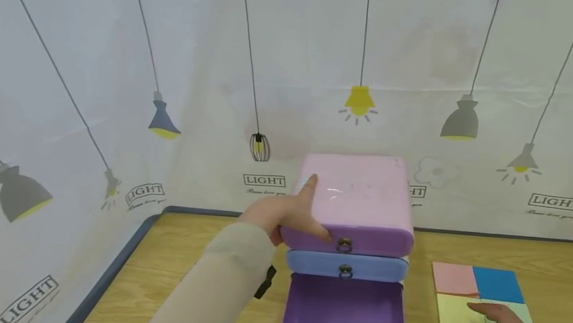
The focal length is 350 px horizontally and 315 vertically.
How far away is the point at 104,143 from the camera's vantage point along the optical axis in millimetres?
611

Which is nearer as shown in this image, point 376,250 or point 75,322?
point 376,250

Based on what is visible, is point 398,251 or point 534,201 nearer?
point 398,251

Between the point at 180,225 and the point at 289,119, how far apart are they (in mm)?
393

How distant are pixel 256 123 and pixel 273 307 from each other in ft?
1.25

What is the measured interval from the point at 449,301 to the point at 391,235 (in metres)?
0.23

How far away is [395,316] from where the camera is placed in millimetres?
587

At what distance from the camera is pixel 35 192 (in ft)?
1.76

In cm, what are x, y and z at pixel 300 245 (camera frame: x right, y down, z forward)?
(2.3, 14.7, 54.9)

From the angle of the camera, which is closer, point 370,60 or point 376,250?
point 376,250

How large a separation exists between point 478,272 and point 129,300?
0.66 m

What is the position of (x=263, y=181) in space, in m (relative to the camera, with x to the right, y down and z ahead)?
(-0.050, 0.049, 0.768)

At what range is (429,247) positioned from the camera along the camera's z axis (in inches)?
28.36

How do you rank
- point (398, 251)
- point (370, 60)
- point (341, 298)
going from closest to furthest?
1. point (398, 251)
2. point (370, 60)
3. point (341, 298)

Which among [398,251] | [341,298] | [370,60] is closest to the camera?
[398,251]

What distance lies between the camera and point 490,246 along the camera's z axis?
70.2cm

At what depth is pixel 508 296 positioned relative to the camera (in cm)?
59.8

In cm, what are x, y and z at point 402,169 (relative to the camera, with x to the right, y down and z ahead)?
(20.0, 1.5, 59.2)

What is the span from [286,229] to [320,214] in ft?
0.19

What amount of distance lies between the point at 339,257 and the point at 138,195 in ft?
1.52

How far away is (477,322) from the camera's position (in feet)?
1.88

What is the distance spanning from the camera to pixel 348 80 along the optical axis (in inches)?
23.77

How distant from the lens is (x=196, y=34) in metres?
0.59
